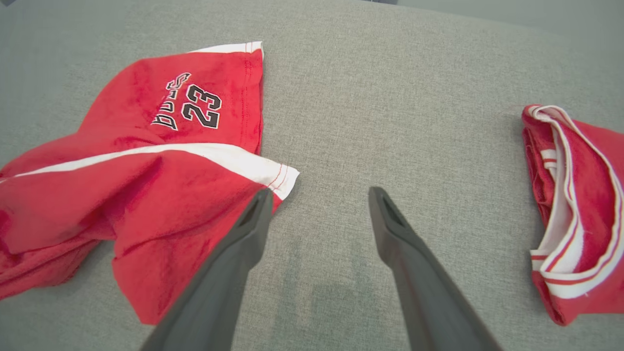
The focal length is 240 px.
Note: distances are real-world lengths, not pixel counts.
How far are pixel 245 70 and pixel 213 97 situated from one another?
45 millimetres

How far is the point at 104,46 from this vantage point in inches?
11.33

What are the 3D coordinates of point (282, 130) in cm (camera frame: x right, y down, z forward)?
(-2.9, -4.3, 23.5)

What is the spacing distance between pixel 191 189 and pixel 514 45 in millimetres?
391

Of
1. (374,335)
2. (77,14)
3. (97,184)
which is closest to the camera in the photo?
(97,184)

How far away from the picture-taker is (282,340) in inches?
7.24

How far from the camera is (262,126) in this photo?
236mm

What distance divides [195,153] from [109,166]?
56 mm

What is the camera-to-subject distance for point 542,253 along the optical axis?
0.591 ft

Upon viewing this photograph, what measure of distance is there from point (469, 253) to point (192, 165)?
22.4cm

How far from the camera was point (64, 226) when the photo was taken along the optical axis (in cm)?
15.4

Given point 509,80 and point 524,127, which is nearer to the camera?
point 524,127

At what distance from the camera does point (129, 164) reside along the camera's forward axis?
157mm

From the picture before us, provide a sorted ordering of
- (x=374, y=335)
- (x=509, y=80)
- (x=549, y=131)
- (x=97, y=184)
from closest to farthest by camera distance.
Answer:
(x=97, y=184) → (x=374, y=335) → (x=549, y=131) → (x=509, y=80)

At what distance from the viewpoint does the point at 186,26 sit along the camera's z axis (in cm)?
29.7

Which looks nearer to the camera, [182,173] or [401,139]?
[182,173]

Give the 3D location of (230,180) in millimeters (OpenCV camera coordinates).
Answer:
(-59, 4, 175)

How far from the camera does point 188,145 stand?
17.1 centimetres

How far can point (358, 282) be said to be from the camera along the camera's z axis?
19.1cm

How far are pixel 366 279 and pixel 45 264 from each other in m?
0.24

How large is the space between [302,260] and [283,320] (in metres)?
0.05

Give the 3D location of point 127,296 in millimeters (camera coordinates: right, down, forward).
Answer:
(-119, 79, 152)

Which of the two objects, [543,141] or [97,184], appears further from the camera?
[543,141]
